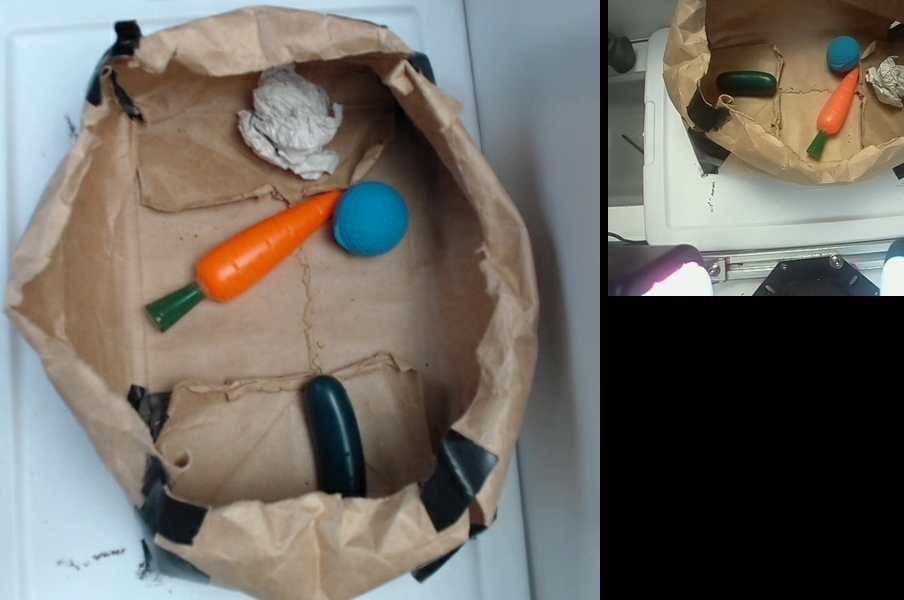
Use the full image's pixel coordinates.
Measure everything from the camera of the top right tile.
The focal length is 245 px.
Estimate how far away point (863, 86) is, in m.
0.282
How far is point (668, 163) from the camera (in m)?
0.297
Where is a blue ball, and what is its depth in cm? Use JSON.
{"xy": [843, 53], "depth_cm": 26.2}
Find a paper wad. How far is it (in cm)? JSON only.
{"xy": [895, 80], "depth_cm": 25.4}
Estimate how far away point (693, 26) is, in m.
0.192
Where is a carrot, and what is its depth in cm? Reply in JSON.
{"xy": [836, 112], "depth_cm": 27.2}
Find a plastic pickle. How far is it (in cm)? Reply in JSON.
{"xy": [746, 83], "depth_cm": 27.8}
